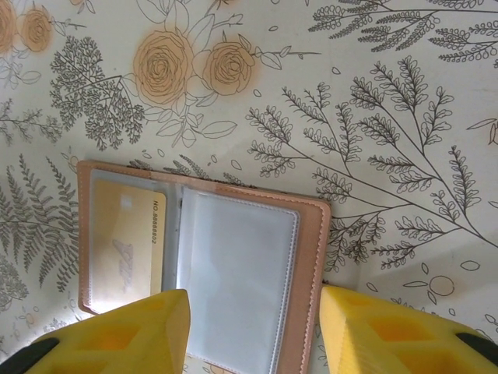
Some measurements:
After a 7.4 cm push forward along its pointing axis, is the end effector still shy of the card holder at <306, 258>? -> no
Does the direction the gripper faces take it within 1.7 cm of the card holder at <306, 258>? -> no
